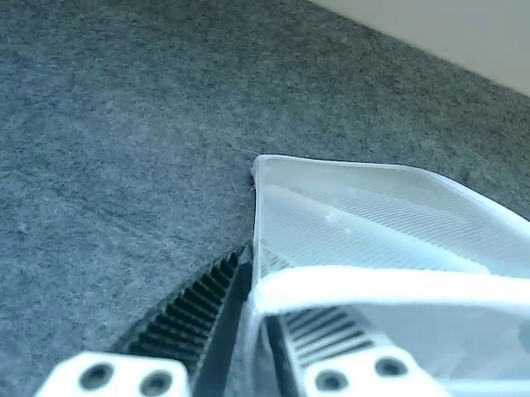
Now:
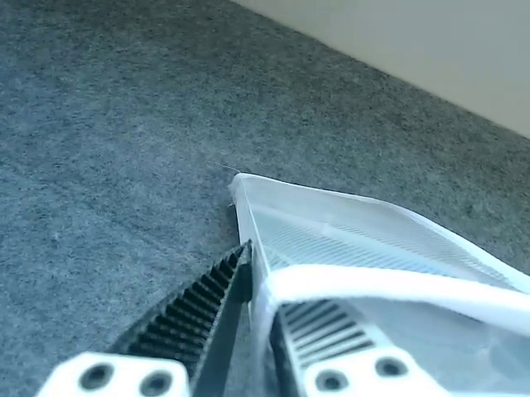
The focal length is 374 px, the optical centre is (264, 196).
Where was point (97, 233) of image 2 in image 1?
[67, 222]
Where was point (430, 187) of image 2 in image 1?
[424, 154]
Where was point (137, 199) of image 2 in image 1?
[108, 183]
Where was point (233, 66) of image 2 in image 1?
[209, 30]
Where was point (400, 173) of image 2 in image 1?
[392, 140]
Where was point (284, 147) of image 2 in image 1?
[267, 118]
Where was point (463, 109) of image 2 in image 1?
[459, 68]
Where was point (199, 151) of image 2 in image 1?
[175, 127]
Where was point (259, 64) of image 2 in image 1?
[239, 26]
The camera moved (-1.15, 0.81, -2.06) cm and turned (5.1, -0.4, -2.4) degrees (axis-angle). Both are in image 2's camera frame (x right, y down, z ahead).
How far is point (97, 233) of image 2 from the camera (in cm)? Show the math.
Same point in image 1: (67, 222)
Lens distortion: small
Without the rotation = (67, 222) rotated by (-5.1, 0.4, 2.4) degrees = (67, 247)
Shift in x = 67 - 97 = -30 px
Pixels from centre = 67 - 264 = -197 px
Depth = (focal length * move right - pixels from centre * move ahead) / shift = (374 * (-1.15) - (-197) * (-2.06)) / (-30) = (-430.1 - 405.82) / (-30) = -835.92 / (-30) = 27.9 cm
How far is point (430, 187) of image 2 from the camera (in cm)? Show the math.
Same point in image 1: (424, 154)
Lens distortion: small
Without the rotation = (424, 154) rotated by (-5.1, 0.4, 2.4) degrees = (427, 194)
Shift in y = 194 - 187 = 7 px, too small to triangulate
Depth ~ 38.8 cm
